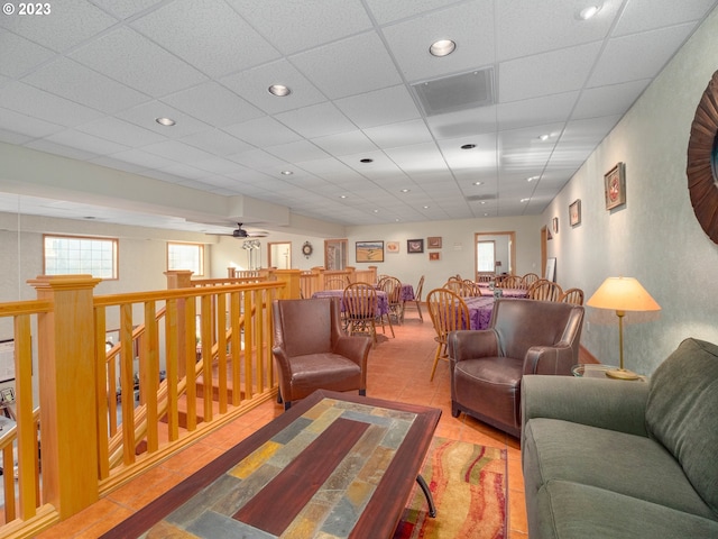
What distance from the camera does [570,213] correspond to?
503 cm

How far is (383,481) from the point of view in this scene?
3.64 feet

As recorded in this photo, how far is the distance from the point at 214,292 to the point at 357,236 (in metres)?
8.35

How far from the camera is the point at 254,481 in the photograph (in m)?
1.11

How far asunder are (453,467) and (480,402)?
0.52 metres

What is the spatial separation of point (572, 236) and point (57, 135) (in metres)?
6.26

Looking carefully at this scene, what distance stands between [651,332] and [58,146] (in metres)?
5.58

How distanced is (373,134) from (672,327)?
9.06 ft

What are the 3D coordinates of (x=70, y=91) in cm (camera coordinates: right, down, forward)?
(-206, -127, 244)

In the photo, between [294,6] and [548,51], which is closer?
[294,6]

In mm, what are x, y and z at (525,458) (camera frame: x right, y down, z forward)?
(744, 845, 1527)

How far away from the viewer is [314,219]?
29.3ft

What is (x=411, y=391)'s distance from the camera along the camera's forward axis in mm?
3107

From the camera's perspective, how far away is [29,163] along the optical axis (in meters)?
3.58

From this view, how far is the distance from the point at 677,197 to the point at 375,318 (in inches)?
133

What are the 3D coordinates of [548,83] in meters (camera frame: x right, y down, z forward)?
(1.33, -1.30, 2.40)

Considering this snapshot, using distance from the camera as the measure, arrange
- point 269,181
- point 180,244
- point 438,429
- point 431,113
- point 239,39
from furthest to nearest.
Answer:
1. point 180,244
2. point 269,181
3. point 431,113
4. point 438,429
5. point 239,39

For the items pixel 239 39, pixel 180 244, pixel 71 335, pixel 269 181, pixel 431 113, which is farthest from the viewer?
pixel 180 244

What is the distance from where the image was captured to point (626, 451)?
1.30m

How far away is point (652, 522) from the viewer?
0.91 m

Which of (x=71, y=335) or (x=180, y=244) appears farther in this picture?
(x=180, y=244)

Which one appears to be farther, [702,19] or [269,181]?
[269,181]

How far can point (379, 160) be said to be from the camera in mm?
4148
